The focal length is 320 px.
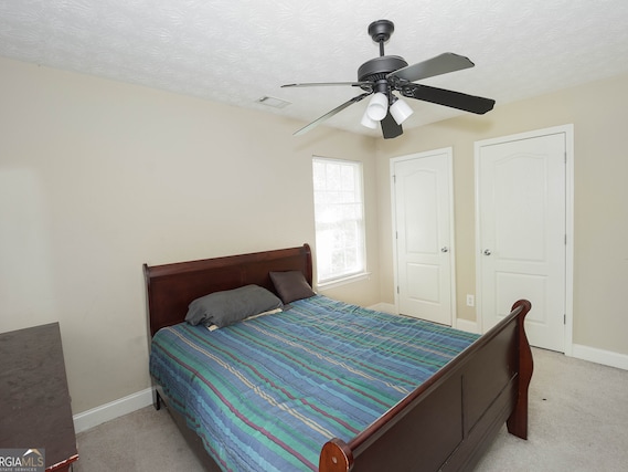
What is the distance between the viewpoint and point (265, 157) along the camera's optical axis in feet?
10.8

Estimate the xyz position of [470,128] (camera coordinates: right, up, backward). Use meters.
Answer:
(1.73, 1.18, -3.48)

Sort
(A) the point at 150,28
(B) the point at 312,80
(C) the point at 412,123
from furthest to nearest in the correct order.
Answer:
(C) the point at 412,123 → (B) the point at 312,80 → (A) the point at 150,28

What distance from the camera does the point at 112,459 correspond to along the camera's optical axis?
2.02 m

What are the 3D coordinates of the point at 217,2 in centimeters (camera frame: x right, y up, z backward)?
(-47, 114, -160)

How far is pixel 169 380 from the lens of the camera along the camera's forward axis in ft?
6.86

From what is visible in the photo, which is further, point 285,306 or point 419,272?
point 419,272

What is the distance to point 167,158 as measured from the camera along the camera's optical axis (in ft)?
8.83

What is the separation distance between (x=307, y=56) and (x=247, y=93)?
0.79m

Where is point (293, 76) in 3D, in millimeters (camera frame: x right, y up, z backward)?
(-152, 1193, -2429)

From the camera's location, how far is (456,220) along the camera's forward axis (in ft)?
12.1

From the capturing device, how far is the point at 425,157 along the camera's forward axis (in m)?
3.89

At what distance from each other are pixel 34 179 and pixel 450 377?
2713 mm

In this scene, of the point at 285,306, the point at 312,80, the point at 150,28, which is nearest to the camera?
the point at 150,28

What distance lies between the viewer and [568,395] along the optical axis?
93.2 inches

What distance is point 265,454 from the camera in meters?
1.20

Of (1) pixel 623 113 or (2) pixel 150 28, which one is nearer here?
(2) pixel 150 28

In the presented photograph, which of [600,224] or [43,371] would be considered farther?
[600,224]

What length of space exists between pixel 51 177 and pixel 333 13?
6.82 ft

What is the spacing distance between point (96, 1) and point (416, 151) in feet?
11.0

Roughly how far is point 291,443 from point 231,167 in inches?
96.1

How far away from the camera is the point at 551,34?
1917mm

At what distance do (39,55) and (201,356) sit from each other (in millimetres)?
2113
